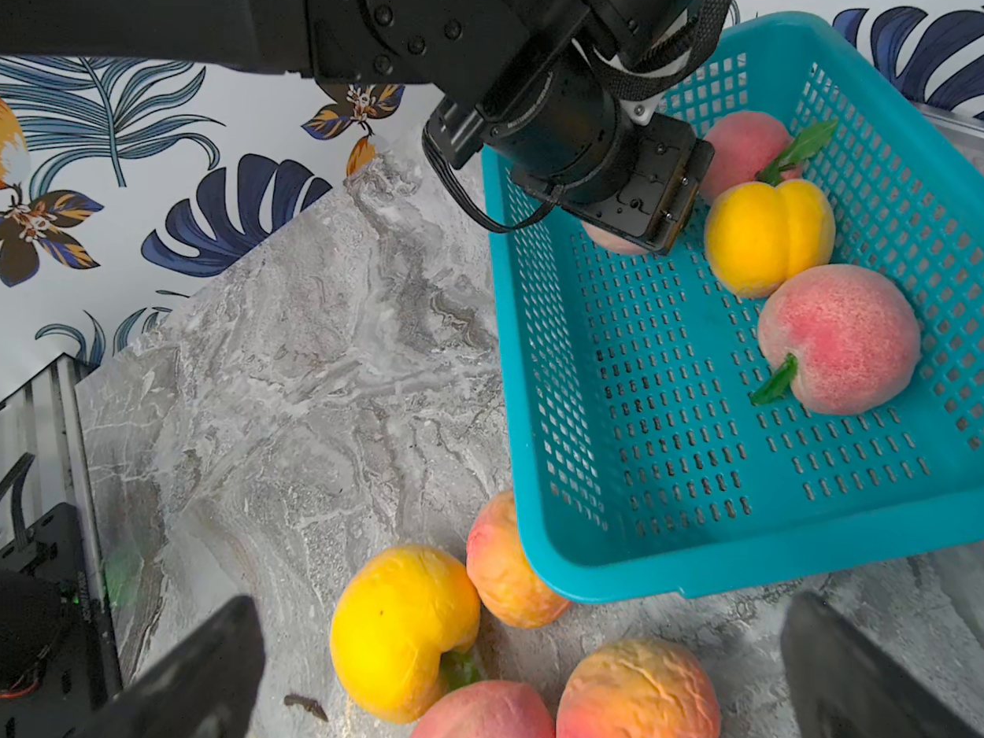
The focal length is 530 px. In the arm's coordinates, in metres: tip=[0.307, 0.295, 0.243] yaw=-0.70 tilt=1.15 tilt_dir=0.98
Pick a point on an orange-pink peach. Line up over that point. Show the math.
Orange-pink peach: pixel (638, 721)
Going straight down, the gripper lands at: (624, 712)
Offset right in the picture ~ 0.005 m
Offset up in the picture ~ -0.003 m
Picture right, in the arm's axes = (cos(yaw), sin(yaw)) = (cos(-0.70), sin(-0.70)) = (0.765, -0.644)
Picture up, in the arm's axes = (-sin(yaw), cos(yaw)) = (0.644, 0.765)
Move = offset right * picture right + offset up * picture up = 0.005 * (0.765, -0.644) + (-0.003) * (0.644, 0.765) = (0.002, -0.006) m
New position = tip + move = (0.307, 0.295) + (0.002, -0.006) = (0.309, 0.289) m
Distance to move = sqrt(0.002**2 + (-0.006)**2) = 0.006 m
Lined up before the move (within 0.02 m)? 0.006 < 0.02, so yes
